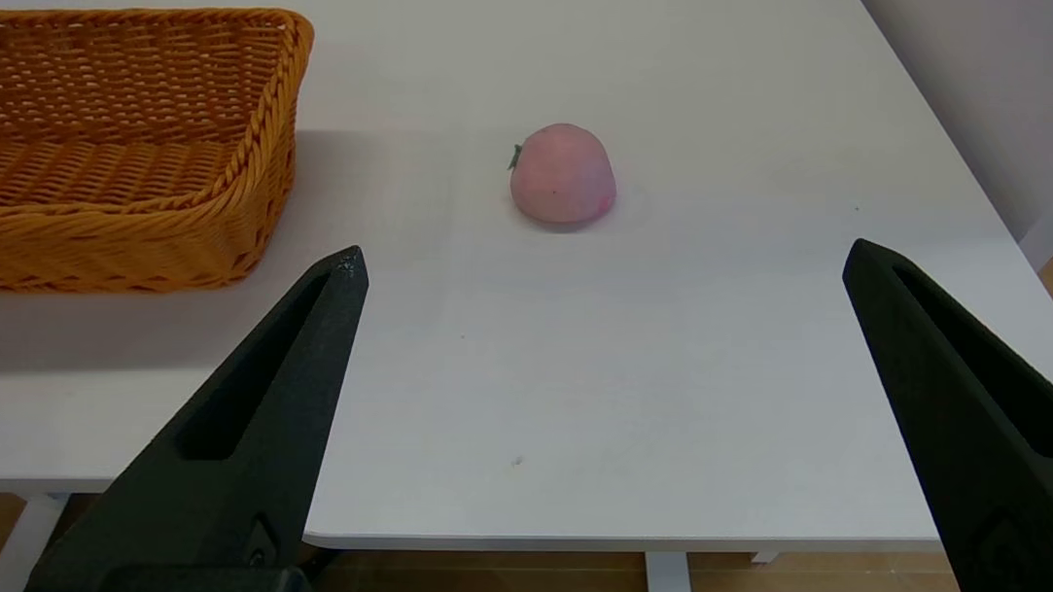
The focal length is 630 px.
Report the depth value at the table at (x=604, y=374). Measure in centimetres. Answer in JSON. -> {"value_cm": 34.1}
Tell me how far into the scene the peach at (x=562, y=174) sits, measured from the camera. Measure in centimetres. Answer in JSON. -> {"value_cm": 38.8}
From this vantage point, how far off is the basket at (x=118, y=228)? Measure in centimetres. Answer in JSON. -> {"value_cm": 30.7}
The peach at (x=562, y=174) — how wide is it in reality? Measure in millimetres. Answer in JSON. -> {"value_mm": 68}
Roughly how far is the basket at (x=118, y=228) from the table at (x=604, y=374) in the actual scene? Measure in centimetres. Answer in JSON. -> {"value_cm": 25.6}
